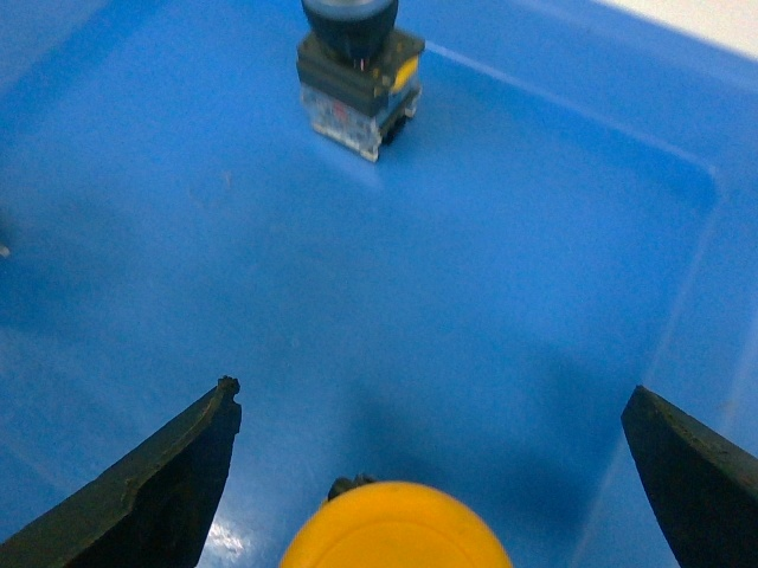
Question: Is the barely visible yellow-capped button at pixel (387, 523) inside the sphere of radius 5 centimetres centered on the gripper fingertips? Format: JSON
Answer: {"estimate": true}

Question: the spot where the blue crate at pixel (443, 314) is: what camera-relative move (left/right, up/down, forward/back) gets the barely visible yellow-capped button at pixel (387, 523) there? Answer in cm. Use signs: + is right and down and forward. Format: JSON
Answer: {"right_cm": 1.9, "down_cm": -2.8, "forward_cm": 8.9}

